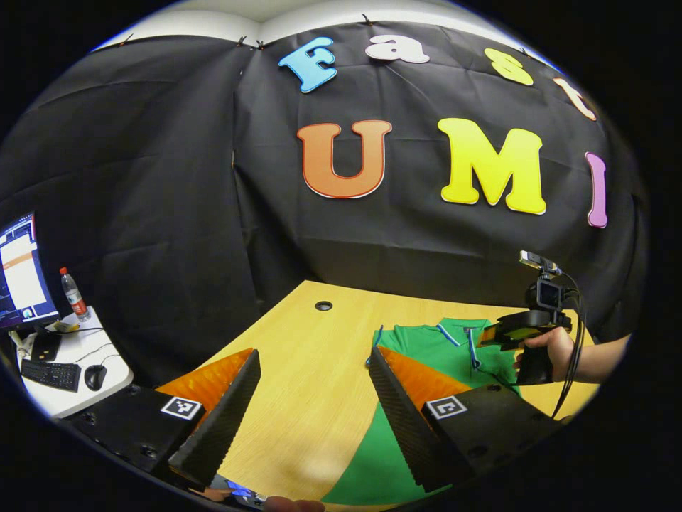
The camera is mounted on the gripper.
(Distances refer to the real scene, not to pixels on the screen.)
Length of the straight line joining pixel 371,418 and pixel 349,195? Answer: approx. 651 mm
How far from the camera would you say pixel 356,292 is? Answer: approx. 723 mm
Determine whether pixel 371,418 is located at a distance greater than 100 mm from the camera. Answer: yep
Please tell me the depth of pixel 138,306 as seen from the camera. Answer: approx. 482 mm
